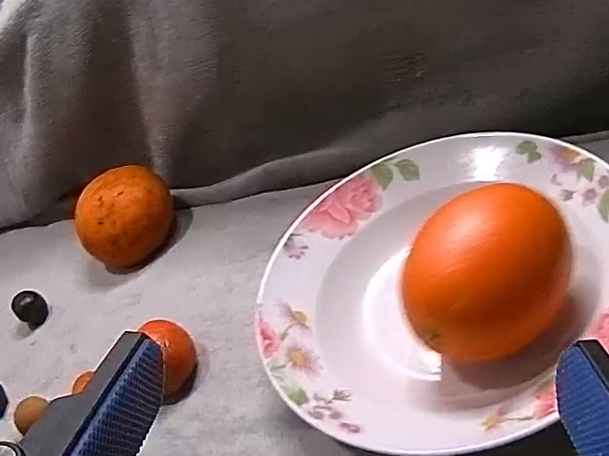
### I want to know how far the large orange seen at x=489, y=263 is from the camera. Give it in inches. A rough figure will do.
7 inches.

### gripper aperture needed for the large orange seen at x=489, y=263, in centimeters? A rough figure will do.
6 centimeters.

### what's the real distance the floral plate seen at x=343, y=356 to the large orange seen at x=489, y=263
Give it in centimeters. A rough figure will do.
9 centimeters.

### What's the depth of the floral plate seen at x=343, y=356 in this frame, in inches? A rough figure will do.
10 inches.

